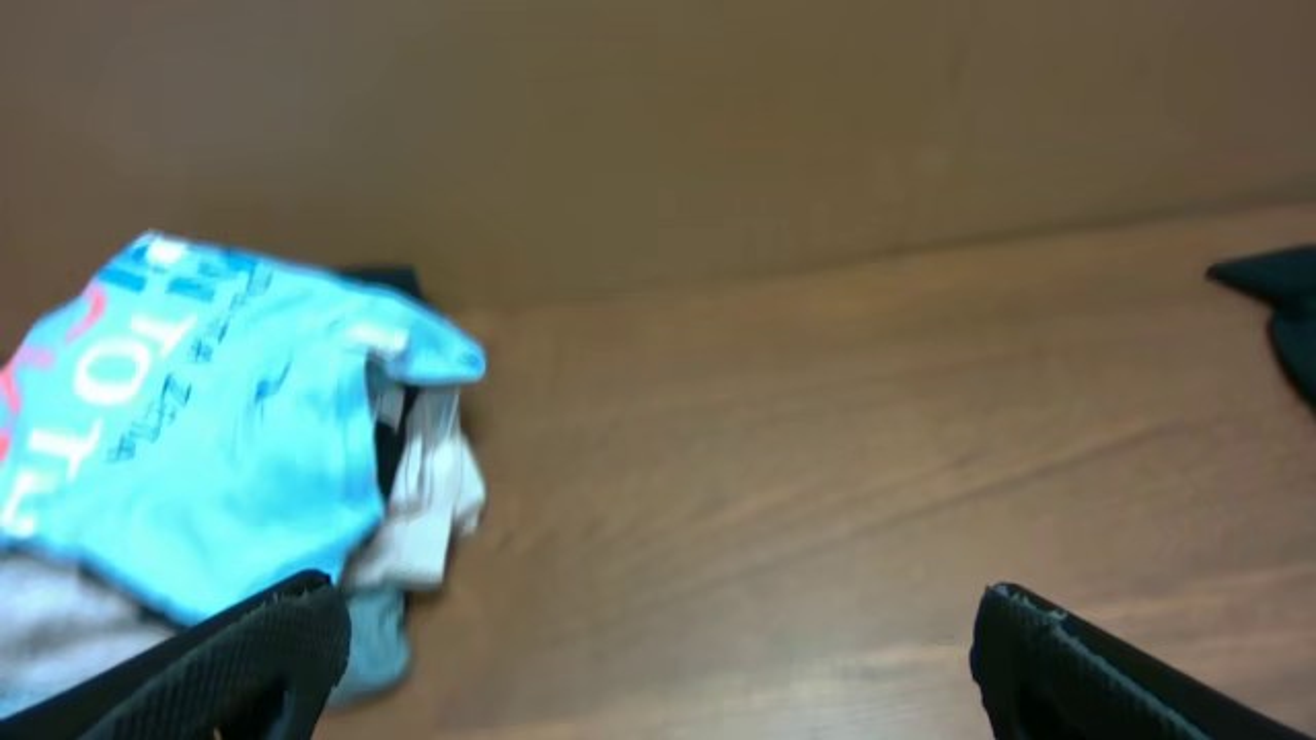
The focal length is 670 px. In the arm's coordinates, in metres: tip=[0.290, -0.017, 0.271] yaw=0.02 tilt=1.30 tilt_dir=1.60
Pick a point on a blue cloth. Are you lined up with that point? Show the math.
Blue cloth: pixel (190, 484)
Spot straight below the gripper: below the picture
Gap right in the picture ≈ -0.241 m
Gap up in the picture ≈ 0.163 m
Picture right, in the arm's axes = (cos(yaw), sin(yaw)) = (cos(0.02), sin(0.02)) = (1.000, 0.020)
Picture up, in the arm's axes = (-sin(yaw), cos(yaw)) = (-0.020, 1.000)
Move = gap right · picture right + gap up · picture up = -0.241 · (1.000, 0.020) + 0.163 · (-0.020, 1.000) = (-0.244, 0.158) m
Target = tip + move = (0.290, -0.017) + (-0.244, 0.158) = (0.046, 0.141) m
Distance to move = √((-0.244)² + 0.158²) = 0.291 m
Lined up (within 0.02 m)? 0.291 ≥ 0.02, so no
